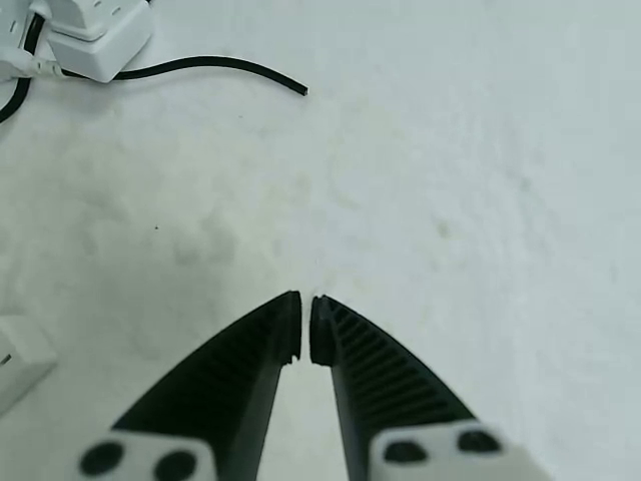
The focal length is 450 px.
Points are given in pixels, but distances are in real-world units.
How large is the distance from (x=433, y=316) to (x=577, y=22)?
17.8 cm

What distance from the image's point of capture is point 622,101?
233mm

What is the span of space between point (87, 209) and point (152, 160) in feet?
0.133

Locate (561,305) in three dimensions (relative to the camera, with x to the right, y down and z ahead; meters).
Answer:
(0.108, 0.030, 0.212)

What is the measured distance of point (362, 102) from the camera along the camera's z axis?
0.780 ft

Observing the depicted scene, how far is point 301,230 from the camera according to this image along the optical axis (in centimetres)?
22.3

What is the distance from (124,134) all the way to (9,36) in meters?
0.080

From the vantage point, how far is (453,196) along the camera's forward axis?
8.86 inches

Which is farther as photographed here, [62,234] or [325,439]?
[62,234]

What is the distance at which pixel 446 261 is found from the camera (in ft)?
0.715

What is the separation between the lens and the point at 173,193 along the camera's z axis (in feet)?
0.752

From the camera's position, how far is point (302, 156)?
0.232 metres

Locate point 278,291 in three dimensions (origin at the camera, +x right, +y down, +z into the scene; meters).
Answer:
(-0.024, 0.024, 0.217)

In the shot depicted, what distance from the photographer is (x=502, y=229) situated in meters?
0.221

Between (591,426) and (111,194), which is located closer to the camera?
(591,426)

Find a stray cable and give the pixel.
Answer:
(203,62)

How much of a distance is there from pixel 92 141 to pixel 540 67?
0.238 m
